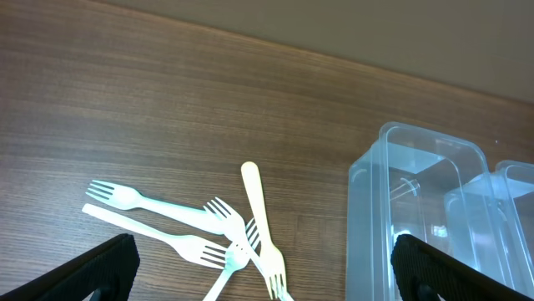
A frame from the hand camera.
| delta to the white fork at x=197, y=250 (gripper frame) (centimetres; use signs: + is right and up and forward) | (-7.6, -15.6, +14.8) |
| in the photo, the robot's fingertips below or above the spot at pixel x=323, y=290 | above |
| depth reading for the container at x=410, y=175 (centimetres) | 38.9 |
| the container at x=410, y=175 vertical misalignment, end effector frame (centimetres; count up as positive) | -13.0 |
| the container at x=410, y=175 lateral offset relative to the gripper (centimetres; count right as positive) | +20.8 |
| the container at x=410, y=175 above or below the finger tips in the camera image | above |
